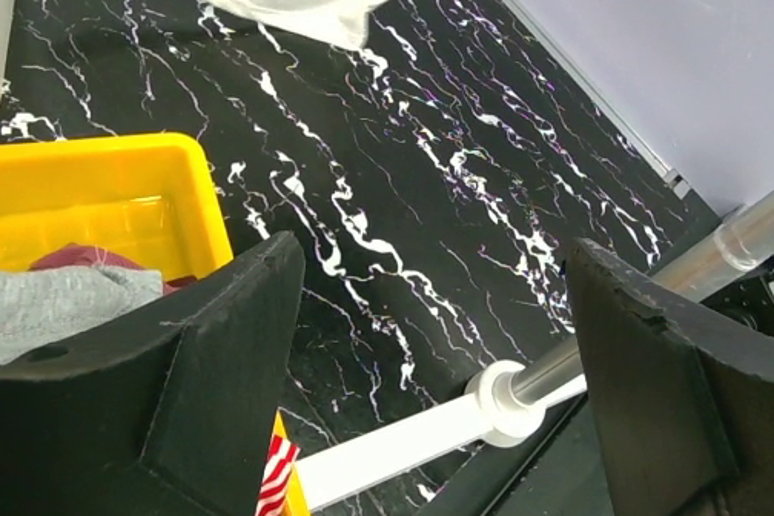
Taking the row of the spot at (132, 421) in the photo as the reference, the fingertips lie above it.
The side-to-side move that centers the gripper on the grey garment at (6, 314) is 12.9 cm to the left.
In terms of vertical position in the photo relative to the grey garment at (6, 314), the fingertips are further up.
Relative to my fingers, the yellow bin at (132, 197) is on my left.
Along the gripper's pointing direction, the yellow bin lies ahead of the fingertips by 17.8 cm.
